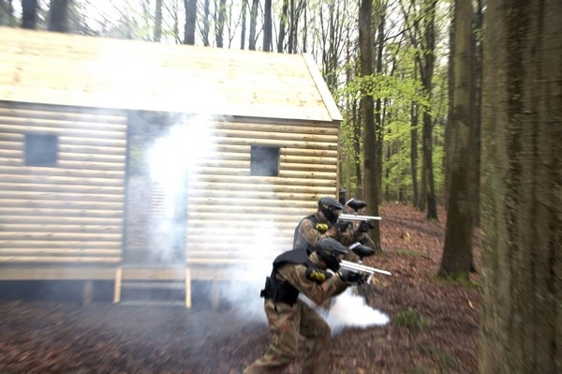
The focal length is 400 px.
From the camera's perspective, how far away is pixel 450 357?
16.7 ft

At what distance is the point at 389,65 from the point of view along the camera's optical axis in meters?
25.3

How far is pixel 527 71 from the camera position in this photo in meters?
2.01

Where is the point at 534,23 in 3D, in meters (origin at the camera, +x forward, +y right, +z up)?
(1.99, 1.26, 0.81)

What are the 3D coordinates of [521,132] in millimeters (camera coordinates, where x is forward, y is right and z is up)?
(2047, 1225, 277)

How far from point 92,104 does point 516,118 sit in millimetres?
7164

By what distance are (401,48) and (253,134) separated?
16.7 m

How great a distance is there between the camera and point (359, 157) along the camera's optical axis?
2300 cm

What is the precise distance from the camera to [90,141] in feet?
24.3

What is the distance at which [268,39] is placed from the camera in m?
21.7

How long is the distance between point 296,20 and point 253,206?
65.2 feet

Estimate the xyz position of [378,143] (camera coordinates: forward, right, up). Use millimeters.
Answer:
(21438, 5226, 2300)

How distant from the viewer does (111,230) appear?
7496 millimetres

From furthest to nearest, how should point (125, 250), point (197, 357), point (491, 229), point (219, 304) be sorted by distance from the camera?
1. point (125, 250)
2. point (219, 304)
3. point (197, 357)
4. point (491, 229)

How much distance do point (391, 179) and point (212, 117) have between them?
87.2 ft

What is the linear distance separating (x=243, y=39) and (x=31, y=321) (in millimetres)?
23028

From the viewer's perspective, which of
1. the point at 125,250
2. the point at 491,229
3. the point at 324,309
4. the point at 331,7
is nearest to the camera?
the point at 491,229

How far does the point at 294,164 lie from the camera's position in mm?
8023

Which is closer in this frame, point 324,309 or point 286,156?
point 324,309

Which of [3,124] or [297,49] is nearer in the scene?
[3,124]

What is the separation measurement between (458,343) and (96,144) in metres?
6.85

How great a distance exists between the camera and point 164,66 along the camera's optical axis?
359 inches

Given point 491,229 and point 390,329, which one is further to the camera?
point 390,329
